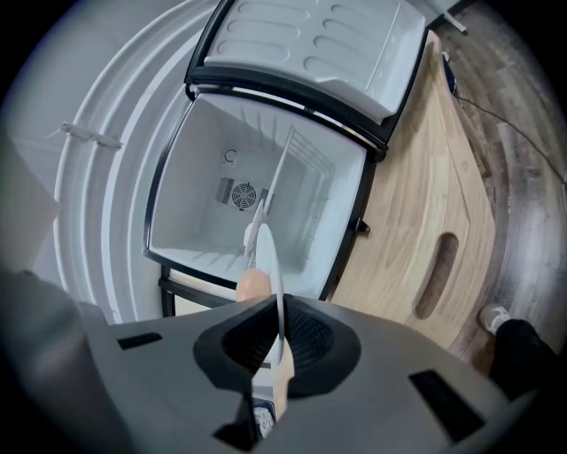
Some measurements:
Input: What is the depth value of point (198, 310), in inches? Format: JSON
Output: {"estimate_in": 42.9}
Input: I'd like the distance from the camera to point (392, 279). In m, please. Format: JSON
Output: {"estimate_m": 0.177}
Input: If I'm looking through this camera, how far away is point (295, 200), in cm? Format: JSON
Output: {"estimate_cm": 46.6}
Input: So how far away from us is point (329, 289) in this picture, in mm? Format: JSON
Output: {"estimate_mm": 295}
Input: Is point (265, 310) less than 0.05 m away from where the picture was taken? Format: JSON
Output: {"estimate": false}
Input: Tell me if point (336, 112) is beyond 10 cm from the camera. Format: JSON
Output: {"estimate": true}
